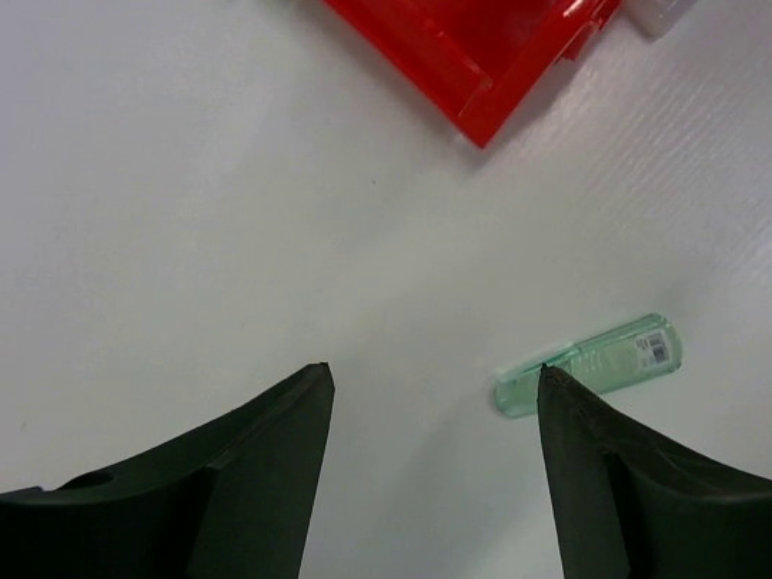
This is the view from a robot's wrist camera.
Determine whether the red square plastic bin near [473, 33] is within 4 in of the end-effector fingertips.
no
